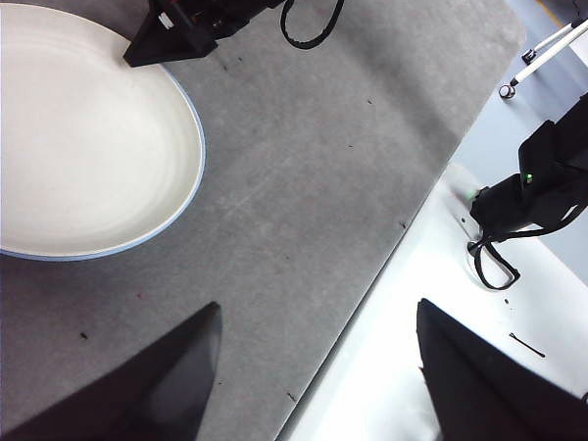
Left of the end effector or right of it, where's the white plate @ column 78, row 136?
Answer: left
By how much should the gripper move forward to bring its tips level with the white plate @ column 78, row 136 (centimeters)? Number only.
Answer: 23.0
